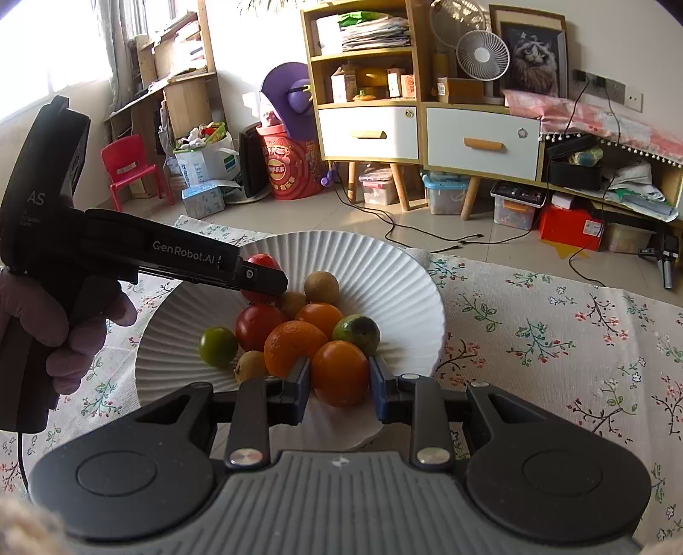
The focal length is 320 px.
What's the camera's distance to the surface at (472, 217), in meters? Digits only.
Answer: 1.042
What's the camera's distance to the surface at (496, 287), in meters? Digits only.
Answer: 0.250
What's the camera's distance to the surface at (571, 433), in meters? Digits only.
Answer: 0.052
What's the camera's distance to the surface at (503, 249), in meters? Digits only.
Answer: 0.875
What's the camera's distance to the surface at (207, 65), in meters? Digits only.
Answer: 1.319
What's the camera's distance to the surface at (467, 98), in meters? Digits only.
Answer: 0.780
Determine the distance from the surface at (496, 287) to the surface at (467, 98). I need it in meters. Digits only.
Answer: 0.826
